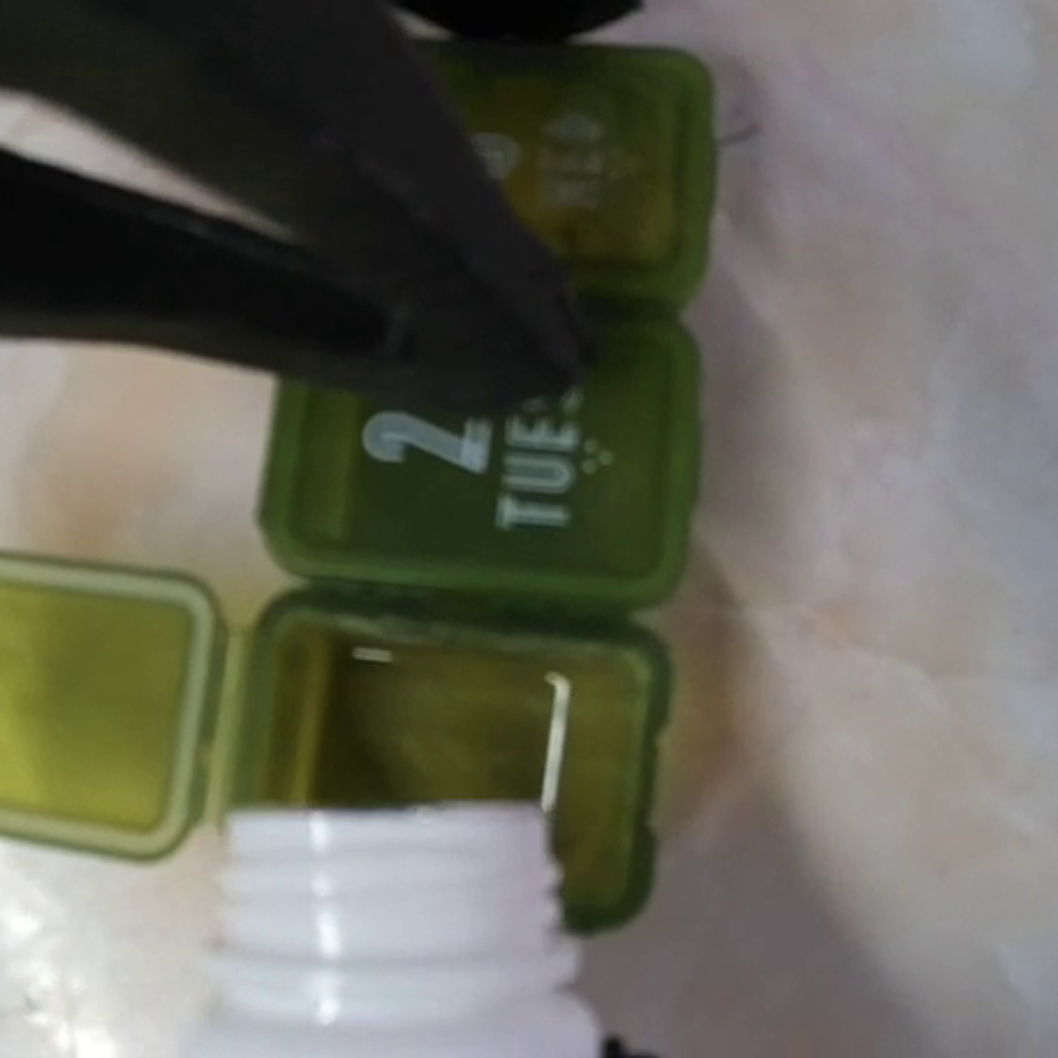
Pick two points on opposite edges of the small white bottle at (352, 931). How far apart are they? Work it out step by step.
True size ~ 2.5 cm
Opposite edges: (223, 931), (559, 931)
Size in pixels = 559 - 223 = 336 px
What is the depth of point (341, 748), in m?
0.13
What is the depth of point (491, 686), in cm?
12.6
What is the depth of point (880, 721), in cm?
12.1
